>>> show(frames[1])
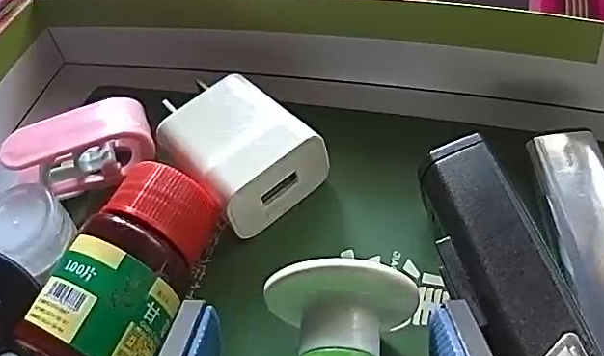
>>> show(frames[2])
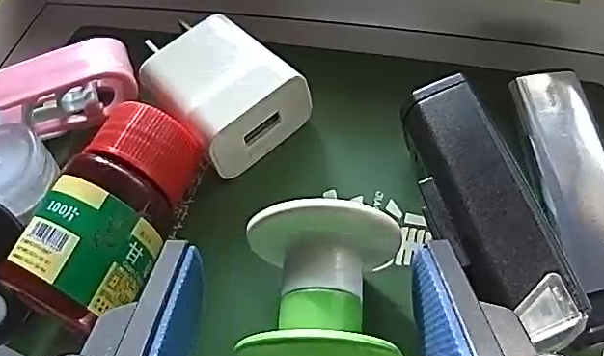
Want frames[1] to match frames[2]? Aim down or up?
down
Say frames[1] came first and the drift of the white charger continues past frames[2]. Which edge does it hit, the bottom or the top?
the top
